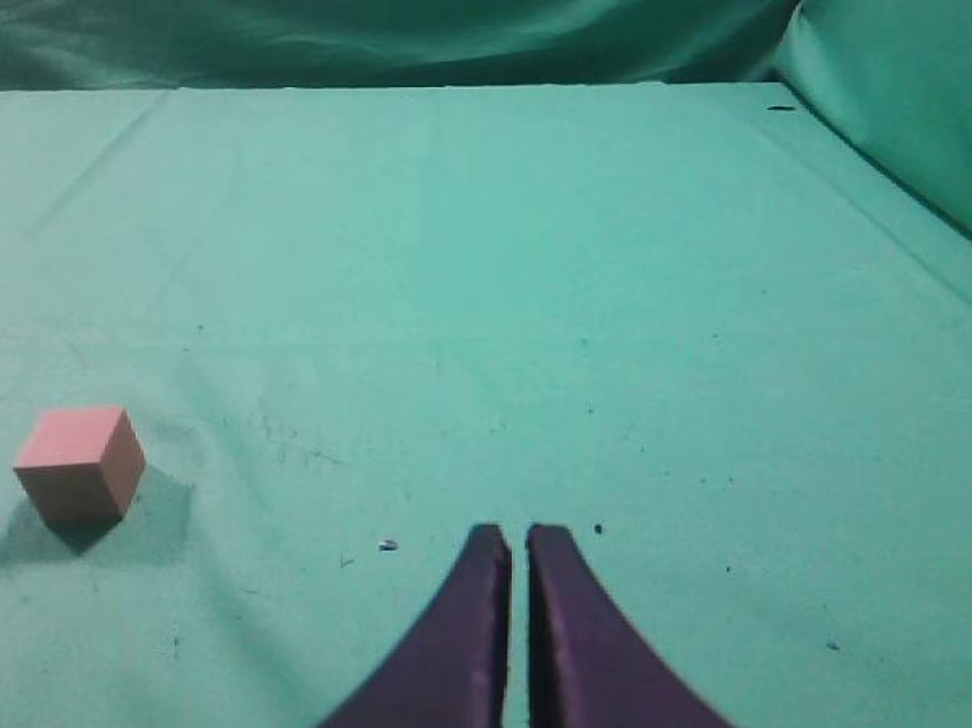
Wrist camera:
<question>What lateral offset separates the cube block from the gripper's fingertips? Give it in mm.</question>
<answer>Left by 147 mm.</answer>
<question>In the approach direction, what's the distance between the fingertips and the cube block? Give it in mm.</question>
<answer>141 mm.</answer>
